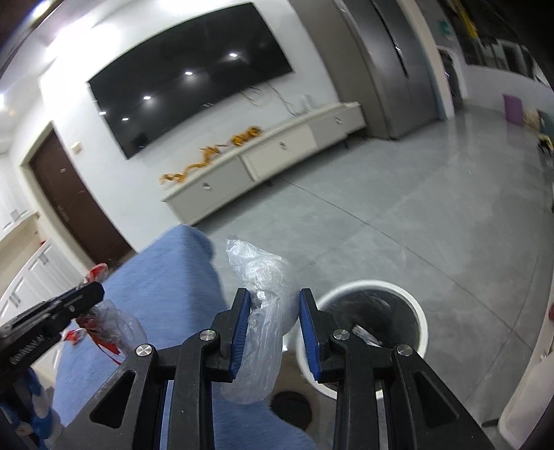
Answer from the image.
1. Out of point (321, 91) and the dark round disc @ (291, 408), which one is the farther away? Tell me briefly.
Comparing the dark round disc @ (291, 408) and point (321, 91), the more distant object is point (321, 91).
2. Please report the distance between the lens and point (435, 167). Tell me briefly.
In camera coordinates, point (435, 167) has a depth of 101.0 centimeters.
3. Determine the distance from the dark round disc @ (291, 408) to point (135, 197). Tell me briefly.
Straight-line distance, the dark round disc @ (291, 408) to point (135, 197): 180.6 centimeters.
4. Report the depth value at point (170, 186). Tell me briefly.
In camera coordinates, point (170, 186) has a depth of 149.6 centimeters.
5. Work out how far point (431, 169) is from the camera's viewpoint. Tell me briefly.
From where the picture was taken, point (431, 169) is about 101.2 centimeters away.
